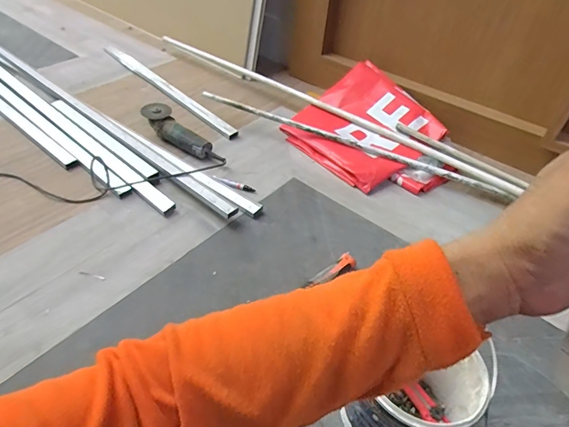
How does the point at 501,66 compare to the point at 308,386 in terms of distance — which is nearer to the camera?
the point at 308,386

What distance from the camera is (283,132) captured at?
135.8 centimetres

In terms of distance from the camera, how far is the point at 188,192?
3.517 ft

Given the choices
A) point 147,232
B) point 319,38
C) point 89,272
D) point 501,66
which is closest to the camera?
point 89,272

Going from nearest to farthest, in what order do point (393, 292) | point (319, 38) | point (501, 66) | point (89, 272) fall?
point (393, 292) < point (89, 272) < point (501, 66) < point (319, 38)

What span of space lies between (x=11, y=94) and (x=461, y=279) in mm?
1859

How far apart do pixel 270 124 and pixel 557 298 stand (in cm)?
119.5

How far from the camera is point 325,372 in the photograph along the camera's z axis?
243 mm

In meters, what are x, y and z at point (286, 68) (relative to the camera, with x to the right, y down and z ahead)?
(0.007, -0.595, 1.651)

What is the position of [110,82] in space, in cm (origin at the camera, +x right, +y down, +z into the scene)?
(-67.7, -50.9, 151.4)

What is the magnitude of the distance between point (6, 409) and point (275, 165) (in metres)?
1.074

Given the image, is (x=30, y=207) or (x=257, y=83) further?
(x=257, y=83)

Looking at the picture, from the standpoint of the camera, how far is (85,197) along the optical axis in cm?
106.6

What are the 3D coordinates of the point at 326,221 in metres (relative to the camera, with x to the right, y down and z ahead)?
(0.112, 0.021, 1.095)

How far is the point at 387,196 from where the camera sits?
1159mm

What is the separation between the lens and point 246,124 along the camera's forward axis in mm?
1356

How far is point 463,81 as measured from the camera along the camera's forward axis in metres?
1.370

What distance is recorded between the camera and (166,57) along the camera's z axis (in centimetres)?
175.4

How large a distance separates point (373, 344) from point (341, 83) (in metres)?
1.310

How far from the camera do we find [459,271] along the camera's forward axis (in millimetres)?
236

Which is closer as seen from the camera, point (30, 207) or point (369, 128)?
point (30, 207)

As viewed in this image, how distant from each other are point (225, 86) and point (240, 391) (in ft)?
4.876

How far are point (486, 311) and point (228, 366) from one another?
0.157m
